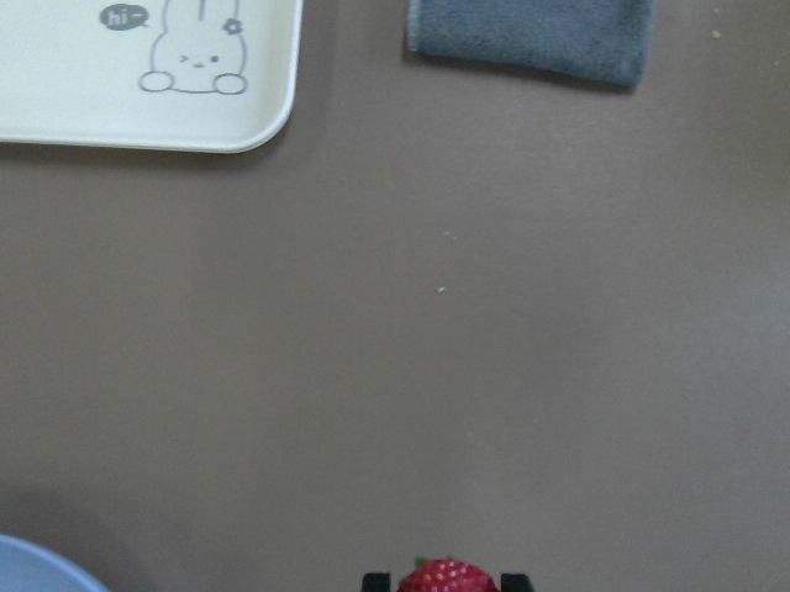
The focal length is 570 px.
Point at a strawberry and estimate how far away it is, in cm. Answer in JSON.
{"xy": [435, 574], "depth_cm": 15.8}
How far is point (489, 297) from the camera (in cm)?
28.7
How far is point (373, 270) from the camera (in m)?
0.29
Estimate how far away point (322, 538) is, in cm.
27.9
